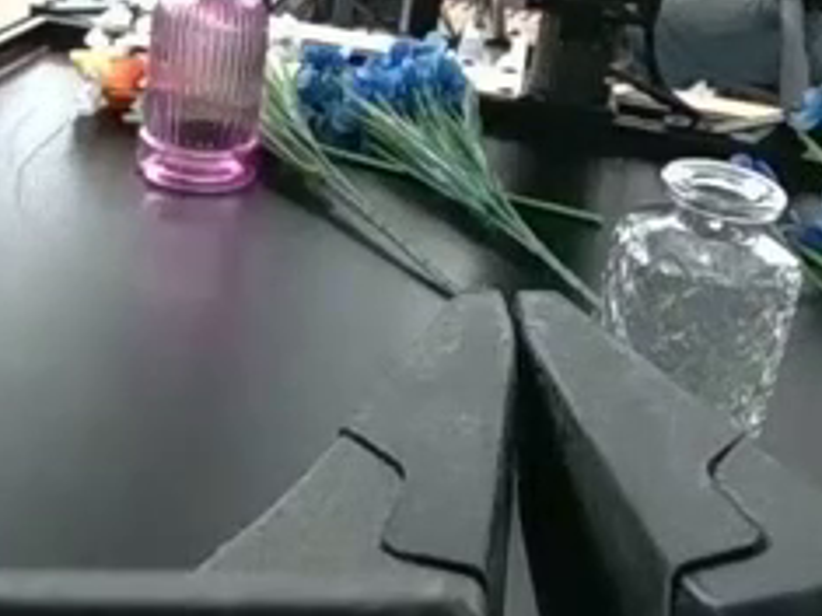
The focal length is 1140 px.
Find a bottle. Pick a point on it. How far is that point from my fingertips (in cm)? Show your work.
Where the fingertips would meet: pixel (521, 351), depth ≈ 11.0 cm
Bottle: pixel (211, 19), depth ≈ 57.9 cm
Forward = object depth − fingertip depth = 57.9 − 11.0 = 46.9 cm
Right of the fingertips ≈ -11.5 cm
Down from the fingertips ≈ -8.7 cm
Distance = √(forward² + right² + down²) = √(46.9² + (-11.5)² + (-8.7)²) = 49.1 cm
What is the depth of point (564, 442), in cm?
8.1
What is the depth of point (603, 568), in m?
0.073
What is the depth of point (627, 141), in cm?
75.2
